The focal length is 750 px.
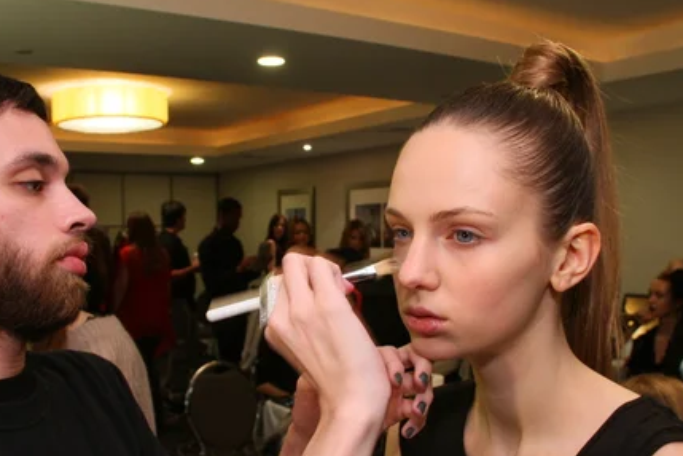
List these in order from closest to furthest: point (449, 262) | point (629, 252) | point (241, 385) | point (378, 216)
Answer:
point (449, 262) < point (241, 385) < point (629, 252) < point (378, 216)

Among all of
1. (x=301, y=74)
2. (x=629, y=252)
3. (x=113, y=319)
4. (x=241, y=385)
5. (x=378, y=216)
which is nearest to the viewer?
(x=113, y=319)

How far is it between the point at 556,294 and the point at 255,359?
3005mm

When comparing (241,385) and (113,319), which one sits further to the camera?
(241,385)

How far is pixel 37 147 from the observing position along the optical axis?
0.91 meters

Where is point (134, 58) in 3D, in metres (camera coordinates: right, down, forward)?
(-1.01, -0.82, 3.63)

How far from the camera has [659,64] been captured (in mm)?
3937

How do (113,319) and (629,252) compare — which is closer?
(113,319)

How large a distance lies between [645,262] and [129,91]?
3.81 meters

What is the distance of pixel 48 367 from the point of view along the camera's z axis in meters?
1.01

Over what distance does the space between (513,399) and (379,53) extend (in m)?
2.93

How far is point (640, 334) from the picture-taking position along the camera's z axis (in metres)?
3.21

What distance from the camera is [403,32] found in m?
3.51

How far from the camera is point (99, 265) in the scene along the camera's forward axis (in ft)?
8.93

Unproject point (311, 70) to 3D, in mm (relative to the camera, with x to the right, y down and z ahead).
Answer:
(-165, -845, 4071)

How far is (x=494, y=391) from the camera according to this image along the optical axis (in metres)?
0.91

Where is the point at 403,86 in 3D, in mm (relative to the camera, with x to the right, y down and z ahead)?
(361, -823, 4444)

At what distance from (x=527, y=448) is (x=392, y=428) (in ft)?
0.75

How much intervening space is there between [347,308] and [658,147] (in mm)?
4763

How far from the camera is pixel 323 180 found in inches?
314

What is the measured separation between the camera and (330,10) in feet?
11.0

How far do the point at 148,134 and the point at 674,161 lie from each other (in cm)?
512

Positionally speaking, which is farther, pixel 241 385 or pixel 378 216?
pixel 378 216
